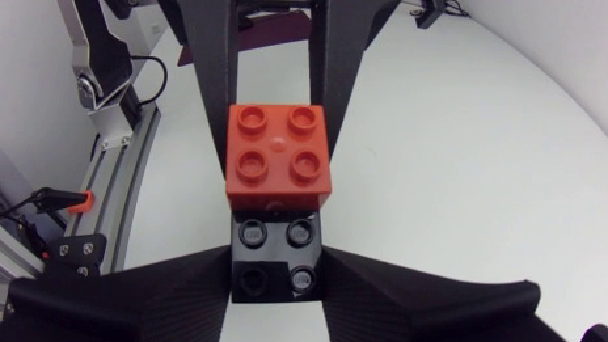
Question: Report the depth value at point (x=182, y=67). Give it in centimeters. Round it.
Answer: 61

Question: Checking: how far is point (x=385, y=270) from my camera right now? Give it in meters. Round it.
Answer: 0.07

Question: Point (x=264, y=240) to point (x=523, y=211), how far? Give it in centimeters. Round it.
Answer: 35

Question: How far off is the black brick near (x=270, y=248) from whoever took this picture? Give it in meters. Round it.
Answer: 0.10

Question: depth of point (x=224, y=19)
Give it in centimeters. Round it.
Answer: 9

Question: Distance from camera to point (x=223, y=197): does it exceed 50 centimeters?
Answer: no

